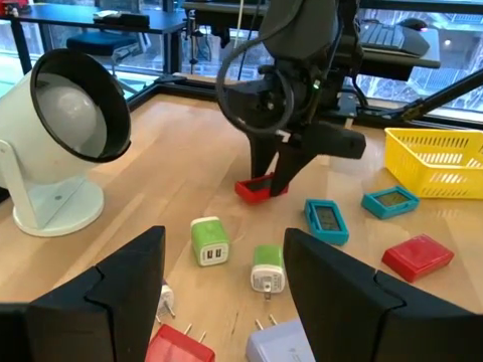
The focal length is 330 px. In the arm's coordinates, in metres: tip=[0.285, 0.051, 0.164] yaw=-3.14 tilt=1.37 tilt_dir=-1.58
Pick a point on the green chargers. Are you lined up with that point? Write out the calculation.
Green chargers: pixel (210, 241)
Where the gripper would land, going straight down: below the picture
Gap right in the picture ≈ 0.014 m
Gap up in the picture ≈ 0.158 m
Picture right, in the arm's axes = (cos(yaw), sin(yaw)) = (cos(-3.14), sin(-3.14)) = (-1.000, -0.002)
Picture up, in the arm's axes = (-sin(yaw), cos(yaw)) = (0.002, -1.000)
Move = gap right × picture right + gap up × picture up = 0.014 × (-1.000, -0.002) + 0.158 × (0.002, -1.000) = (-0.014, -0.158) m
Target = tip + move = (0.285, 0.051) + (-0.014, -0.158) = (0.271, -0.107) m
Length of the move = √((-0.014)² + (-0.158)²) = 0.159 m
Lined up (within 0.02 m)? 0.159 ≥ 0.02, so no
